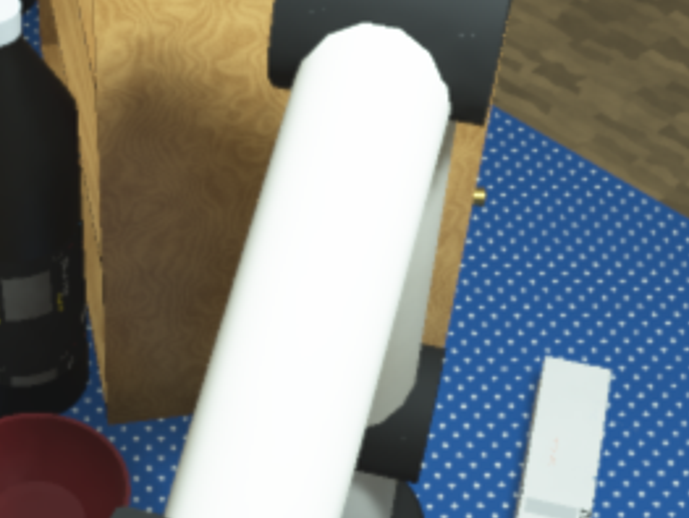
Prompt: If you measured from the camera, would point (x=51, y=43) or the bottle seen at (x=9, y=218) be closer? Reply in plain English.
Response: That's the bottle seen at (x=9, y=218).

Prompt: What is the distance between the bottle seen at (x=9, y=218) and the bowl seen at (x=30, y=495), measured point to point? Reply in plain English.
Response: Roughly 19.8 centimeters in a straight line.

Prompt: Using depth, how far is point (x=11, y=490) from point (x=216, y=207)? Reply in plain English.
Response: Roughly 23.5 centimeters in a straight line.

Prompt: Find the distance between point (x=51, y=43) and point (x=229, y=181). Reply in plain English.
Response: I'd say 44.4 centimeters.

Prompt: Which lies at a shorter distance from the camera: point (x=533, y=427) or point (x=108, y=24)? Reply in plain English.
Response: Point (x=108, y=24), it seems.

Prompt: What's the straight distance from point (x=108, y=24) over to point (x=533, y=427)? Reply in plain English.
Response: My estimate is 39.8 centimeters.

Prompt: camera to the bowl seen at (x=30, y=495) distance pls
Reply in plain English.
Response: Depth: 105.5 centimeters.

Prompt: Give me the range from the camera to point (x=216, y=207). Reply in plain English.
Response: Looks like 98.1 centimeters.

